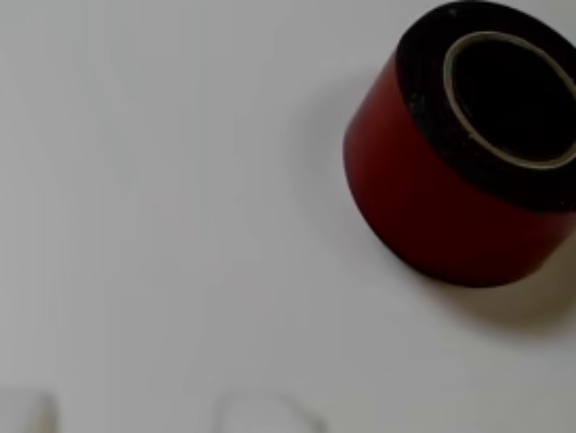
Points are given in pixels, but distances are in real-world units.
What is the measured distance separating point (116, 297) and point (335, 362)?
97 millimetres

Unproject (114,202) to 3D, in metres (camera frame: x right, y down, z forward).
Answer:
(-0.074, -0.007, 0.219)

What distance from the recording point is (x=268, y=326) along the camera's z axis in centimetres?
22.4

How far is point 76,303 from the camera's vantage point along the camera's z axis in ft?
0.64

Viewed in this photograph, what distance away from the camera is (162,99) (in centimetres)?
25.0

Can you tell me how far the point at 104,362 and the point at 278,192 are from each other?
0.373ft

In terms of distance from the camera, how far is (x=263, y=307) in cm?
22.7

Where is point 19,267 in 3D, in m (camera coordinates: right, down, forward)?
(-0.106, 0.019, 0.190)

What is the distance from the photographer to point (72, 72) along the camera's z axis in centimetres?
23.7

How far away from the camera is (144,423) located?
0.19 metres

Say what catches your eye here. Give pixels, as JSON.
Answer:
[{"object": "roll", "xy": [486, 143]}]

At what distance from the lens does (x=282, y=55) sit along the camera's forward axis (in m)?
0.29

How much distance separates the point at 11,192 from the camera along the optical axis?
202mm

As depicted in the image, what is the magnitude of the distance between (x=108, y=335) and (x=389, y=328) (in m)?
0.12
